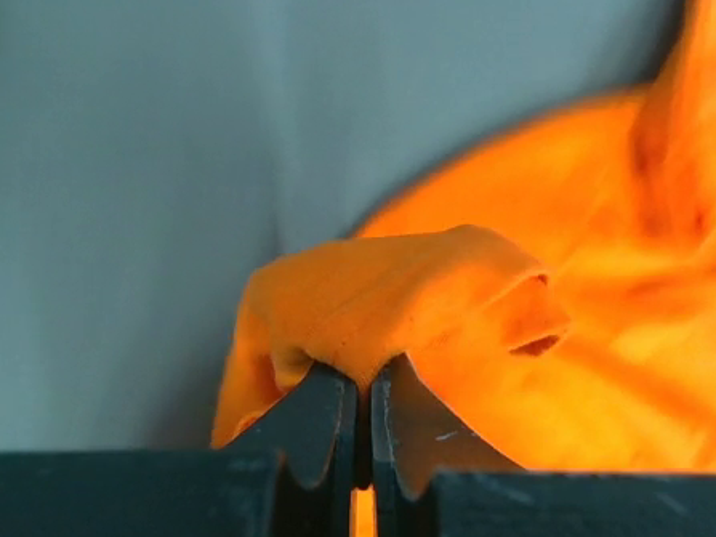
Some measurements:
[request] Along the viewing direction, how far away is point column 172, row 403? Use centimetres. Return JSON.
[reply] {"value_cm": 24.6}
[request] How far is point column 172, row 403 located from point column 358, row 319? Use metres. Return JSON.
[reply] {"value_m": 0.151}
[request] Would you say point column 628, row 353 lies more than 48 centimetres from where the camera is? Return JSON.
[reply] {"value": false}
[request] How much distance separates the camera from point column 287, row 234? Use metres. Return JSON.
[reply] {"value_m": 0.240}
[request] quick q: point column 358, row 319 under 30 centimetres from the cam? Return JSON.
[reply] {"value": true}
